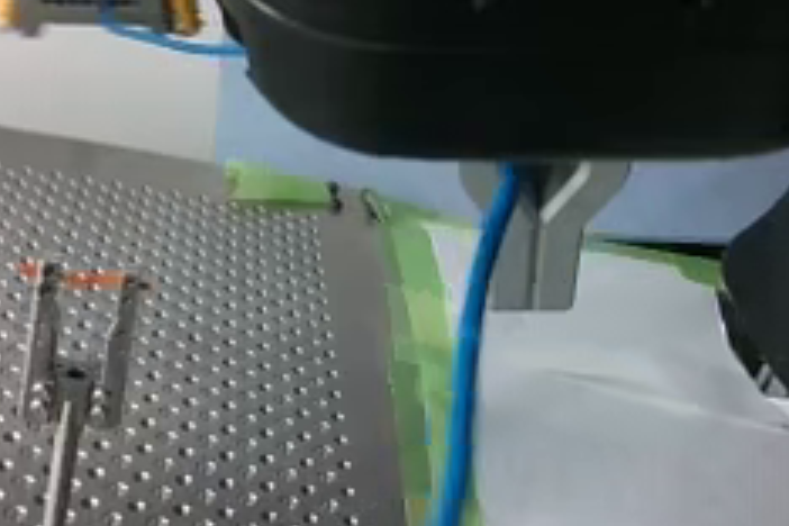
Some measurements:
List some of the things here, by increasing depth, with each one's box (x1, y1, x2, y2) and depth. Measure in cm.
green masking tape: [226, 162, 334, 209]; 78.2 cm
green masking tape: [587, 239, 722, 290]; 91.1 cm

